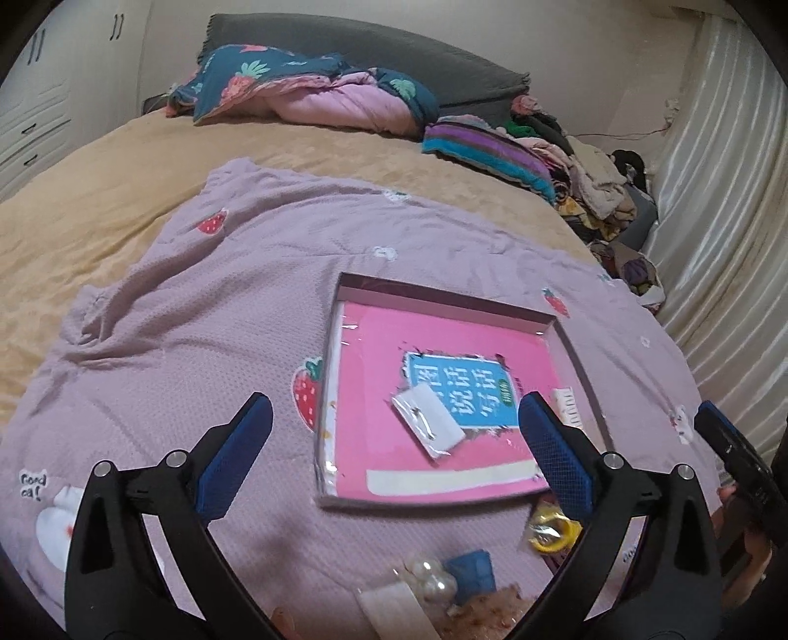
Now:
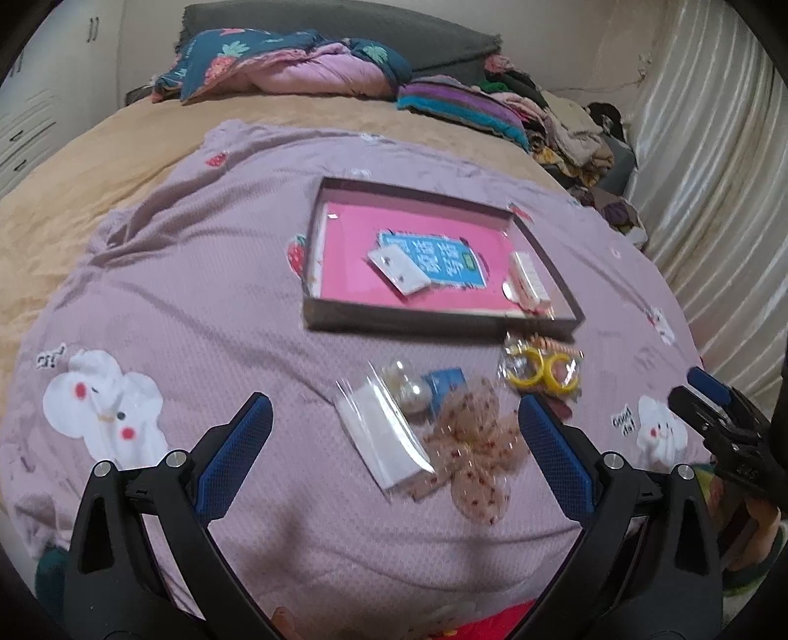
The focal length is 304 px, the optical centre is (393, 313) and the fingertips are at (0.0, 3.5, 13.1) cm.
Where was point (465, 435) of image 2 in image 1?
[484, 622]
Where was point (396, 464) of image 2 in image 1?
out of view
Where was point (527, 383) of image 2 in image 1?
[551, 550]
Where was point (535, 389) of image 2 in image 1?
[557, 552]
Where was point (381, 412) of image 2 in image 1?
[404, 611]
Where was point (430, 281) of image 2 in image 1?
[463, 433]
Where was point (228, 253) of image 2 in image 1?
[221, 381]
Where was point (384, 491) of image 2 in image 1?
out of view
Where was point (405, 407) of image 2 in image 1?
[428, 602]
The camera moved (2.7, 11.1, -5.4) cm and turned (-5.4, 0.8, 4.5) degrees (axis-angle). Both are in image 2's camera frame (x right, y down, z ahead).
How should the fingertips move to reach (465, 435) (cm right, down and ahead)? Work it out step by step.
Match in image 1: (484, 622)
Lens distortion: too large to triangulate
Depth by eye ≈ 18.9 cm
Right of the camera ≈ 4.8 cm
Down from the camera ≈ 8.2 cm
From the fingertips = (right, down, depth) - fingertips = (4.8, 8.2, 18.9) - (0.0, 3.5, 13.1) = (4.8, 4.7, 5.8) cm
Is that point where the fingertips would close? no
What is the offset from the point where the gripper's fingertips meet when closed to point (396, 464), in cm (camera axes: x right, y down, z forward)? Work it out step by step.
Match in image 1: out of view, so can't triangulate
Depth by eye ≈ 17.6 cm
Right of the camera ≈ 0.2 cm
Down from the camera ≈ 9.6 cm
From the fingertips = (right, down, depth) - fingertips = (0.2, 9.6, 17.6) - (0.0, 3.5, 13.1) = (0.2, 6.1, 4.5) cm
Is that point where the fingertips would close? no
